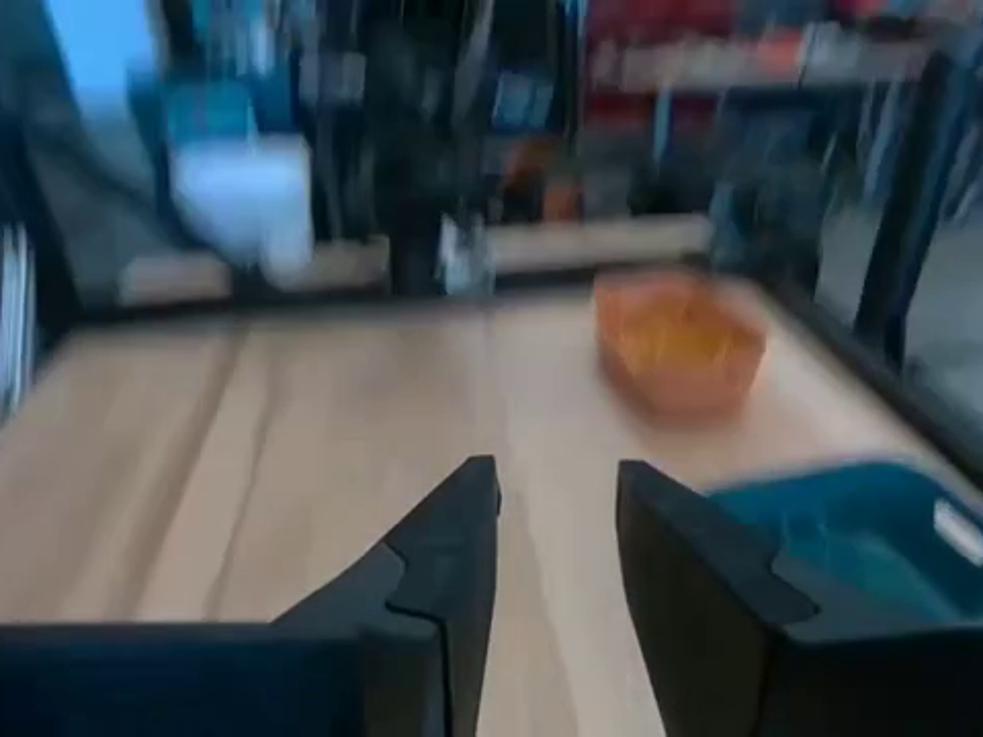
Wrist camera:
- Relative to the gripper's current aim, how far over and up or down is the blue basket located at x=861, y=518?
A. 20.4 centimetres left, 16.5 centimetres down
B. 20.4 centimetres left, 16.5 centimetres up
C. 20.4 centimetres right, 16.5 centimetres down
D. 20.4 centimetres right, 16.5 centimetres up
- C
